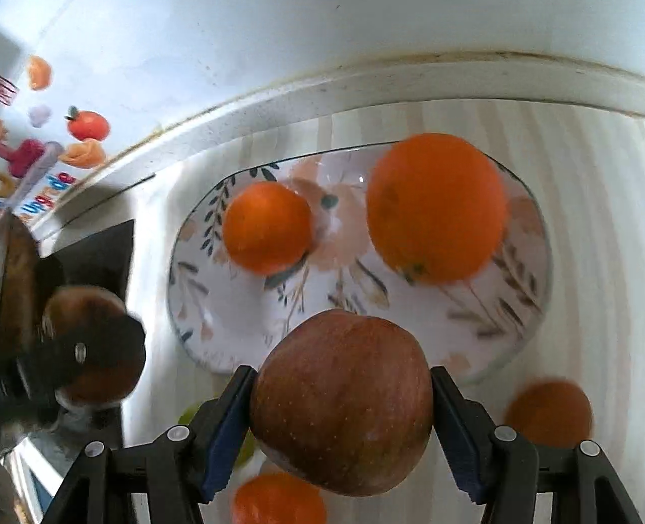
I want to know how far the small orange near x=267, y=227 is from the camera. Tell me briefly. About 18.5 cm from the camera.
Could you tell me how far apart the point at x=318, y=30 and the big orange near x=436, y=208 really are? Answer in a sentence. My estimate is 17.2 cm.
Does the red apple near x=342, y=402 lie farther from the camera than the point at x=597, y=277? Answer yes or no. No
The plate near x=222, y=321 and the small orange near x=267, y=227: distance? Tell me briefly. approx 9.0 cm
